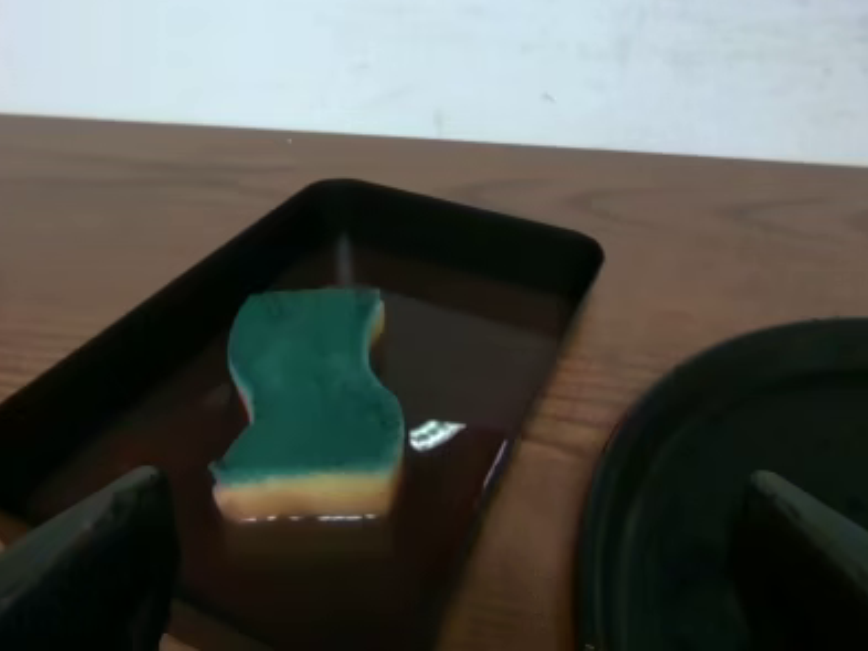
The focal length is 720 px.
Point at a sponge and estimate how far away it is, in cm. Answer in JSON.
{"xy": [310, 464], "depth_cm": 27.0}
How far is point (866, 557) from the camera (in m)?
0.070
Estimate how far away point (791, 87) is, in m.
0.565
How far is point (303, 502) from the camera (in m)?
0.271
